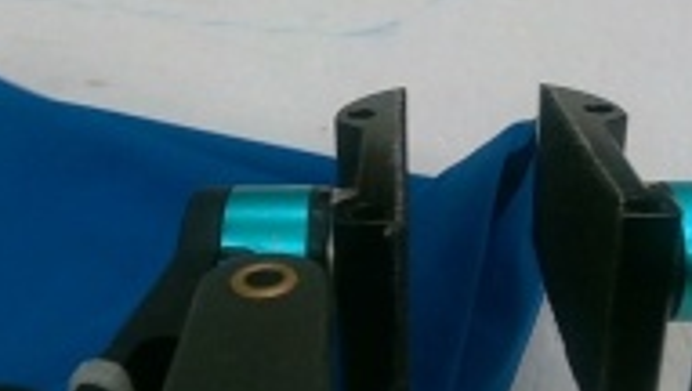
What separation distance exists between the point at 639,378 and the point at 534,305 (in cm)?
5.4

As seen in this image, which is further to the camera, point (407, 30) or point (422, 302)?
point (407, 30)

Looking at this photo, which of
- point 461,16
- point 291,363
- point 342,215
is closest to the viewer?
point 291,363

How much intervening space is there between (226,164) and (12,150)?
5.7 centimetres

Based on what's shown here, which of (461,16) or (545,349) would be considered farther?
(461,16)

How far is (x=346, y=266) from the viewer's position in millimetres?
82

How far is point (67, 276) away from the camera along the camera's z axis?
0.557 feet

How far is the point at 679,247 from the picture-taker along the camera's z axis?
0.08 metres

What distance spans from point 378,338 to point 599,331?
0.03 metres

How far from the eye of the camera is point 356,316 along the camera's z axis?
0.275 feet

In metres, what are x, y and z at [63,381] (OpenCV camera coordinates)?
(-0.054, 0.035, 0.155)

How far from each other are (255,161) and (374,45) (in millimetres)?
43

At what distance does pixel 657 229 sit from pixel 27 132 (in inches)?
6.25

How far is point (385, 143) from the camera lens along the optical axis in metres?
0.10

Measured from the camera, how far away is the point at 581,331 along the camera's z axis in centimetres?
9.3

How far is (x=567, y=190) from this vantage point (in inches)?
3.92

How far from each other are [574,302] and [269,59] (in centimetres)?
12.1

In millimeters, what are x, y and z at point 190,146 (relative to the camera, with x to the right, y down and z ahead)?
(-34, -11, 178)

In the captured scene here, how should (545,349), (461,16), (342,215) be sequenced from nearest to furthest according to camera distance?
(342,215) < (545,349) < (461,16)

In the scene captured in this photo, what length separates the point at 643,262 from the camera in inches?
3.19

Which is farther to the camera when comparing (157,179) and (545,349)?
(157,179)

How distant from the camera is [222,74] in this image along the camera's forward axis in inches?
7.82

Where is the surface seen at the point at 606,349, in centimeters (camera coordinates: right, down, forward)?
(2.9, 1.7, 8.6)
